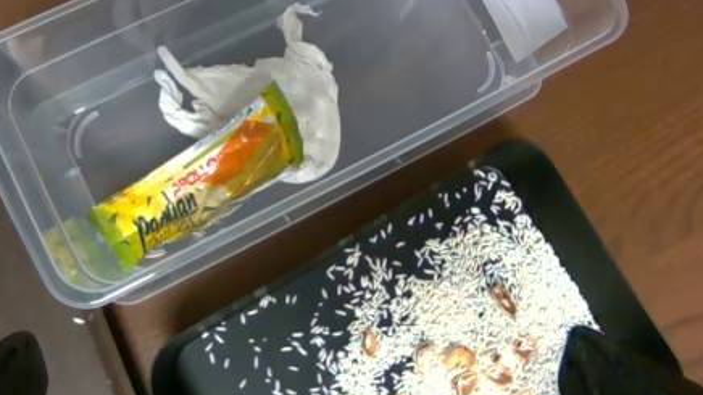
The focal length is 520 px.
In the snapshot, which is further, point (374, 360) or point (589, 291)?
point (589, 291)

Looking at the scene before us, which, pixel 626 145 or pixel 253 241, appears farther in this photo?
pixel 626 145

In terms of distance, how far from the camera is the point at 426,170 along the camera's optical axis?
366 mm

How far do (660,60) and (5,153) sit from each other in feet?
1.449

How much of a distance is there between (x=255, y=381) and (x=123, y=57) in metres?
0.211

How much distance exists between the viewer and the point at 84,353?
0.979ft

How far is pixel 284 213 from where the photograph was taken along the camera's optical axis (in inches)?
13.27

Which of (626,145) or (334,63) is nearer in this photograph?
(334,63)

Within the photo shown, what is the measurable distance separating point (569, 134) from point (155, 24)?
29.1 cm

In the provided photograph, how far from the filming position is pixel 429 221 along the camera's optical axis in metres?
0.355

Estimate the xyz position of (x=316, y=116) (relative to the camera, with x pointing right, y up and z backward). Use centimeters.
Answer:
(-2.1, 4.8, -30.8)

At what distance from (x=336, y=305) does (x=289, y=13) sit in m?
0.190

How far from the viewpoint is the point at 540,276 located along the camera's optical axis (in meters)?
0.365

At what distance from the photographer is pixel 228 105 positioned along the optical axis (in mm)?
308

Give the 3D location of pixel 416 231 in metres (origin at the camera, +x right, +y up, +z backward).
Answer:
(0.042, -0.022, -0.352)

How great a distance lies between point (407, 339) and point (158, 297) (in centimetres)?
15.8

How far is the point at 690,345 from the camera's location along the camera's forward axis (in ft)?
1.263

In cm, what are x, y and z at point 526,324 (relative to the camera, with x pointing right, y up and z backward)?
(11.3, -8.3, -35.8)

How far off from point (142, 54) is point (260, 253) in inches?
5.69

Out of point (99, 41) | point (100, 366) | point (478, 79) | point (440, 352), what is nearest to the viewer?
point (99, 41)

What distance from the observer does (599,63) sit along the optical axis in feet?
1.331

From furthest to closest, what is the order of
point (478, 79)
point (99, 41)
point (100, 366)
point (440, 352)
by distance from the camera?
point (478, 79)
point (440, 352)
point (100, 366)
point (99, 41)

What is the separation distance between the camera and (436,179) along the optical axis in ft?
1.201
